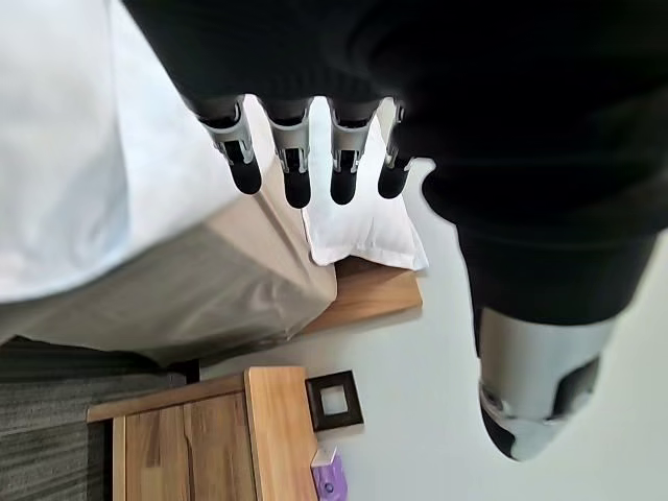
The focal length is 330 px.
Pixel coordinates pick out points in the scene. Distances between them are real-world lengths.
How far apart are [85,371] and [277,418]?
45.0 centimetres

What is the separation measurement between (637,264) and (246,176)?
0.491 ft

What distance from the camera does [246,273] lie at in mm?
443

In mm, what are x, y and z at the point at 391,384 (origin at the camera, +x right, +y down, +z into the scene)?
(143, 326, 914)

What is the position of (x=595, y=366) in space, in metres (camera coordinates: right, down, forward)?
(0.068, 0.026, 0.087)

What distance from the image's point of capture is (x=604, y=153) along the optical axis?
0.174 ft

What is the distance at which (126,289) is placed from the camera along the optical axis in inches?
15.07

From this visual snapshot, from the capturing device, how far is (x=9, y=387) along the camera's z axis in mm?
586

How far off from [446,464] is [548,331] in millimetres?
919

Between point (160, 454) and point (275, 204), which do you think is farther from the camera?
point (160, 454)

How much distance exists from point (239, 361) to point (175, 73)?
1053 mm

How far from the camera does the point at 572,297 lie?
7.1cm

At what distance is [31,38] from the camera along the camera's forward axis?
143 mm

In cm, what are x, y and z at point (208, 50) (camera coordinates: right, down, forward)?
(-2.9, -4.8, 7.1)

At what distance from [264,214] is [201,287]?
0.13 m

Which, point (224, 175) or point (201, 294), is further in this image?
point (201, 294)

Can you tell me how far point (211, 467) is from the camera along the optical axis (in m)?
0.61

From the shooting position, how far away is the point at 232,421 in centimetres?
62.6

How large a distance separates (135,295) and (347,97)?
41.9cm

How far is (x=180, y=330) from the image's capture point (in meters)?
0.60

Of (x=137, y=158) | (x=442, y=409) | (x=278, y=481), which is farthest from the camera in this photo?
(x=442, y=409)

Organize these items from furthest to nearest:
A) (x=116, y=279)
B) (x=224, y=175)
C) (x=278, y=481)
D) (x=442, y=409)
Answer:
1. (x=442, y=409)
2. (x=278, y=481)
3. (x=116, y=279)
4. (x=224, y=175)

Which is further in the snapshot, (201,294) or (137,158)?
(201,294)
